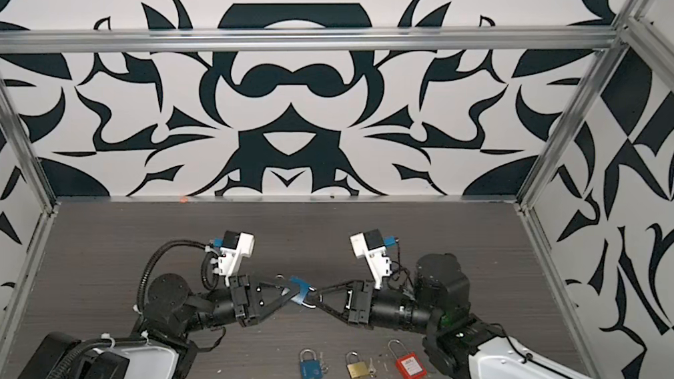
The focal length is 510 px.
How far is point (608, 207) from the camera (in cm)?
100.5
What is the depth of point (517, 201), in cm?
128.2
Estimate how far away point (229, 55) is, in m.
0.993
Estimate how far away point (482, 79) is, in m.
1.042
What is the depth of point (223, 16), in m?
0.933
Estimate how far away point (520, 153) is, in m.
1.183
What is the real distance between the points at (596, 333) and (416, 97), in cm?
61.5
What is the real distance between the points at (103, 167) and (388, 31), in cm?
70.1
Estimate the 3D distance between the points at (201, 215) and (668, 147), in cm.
92.9
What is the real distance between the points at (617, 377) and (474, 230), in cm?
42.7
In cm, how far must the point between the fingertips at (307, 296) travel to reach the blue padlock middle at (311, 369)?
23.1
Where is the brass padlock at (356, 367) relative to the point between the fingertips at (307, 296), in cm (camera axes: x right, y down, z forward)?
11.0, 15.2, 18.8
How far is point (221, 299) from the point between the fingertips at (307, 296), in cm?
13.1
